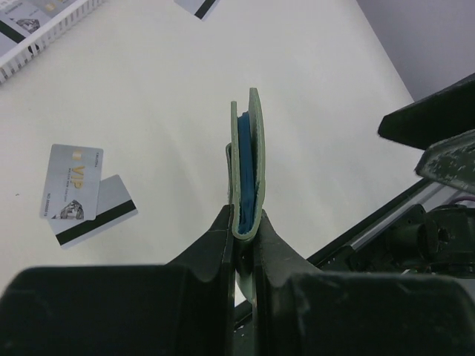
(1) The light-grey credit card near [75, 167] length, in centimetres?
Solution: My estimate is 8.4 cm.
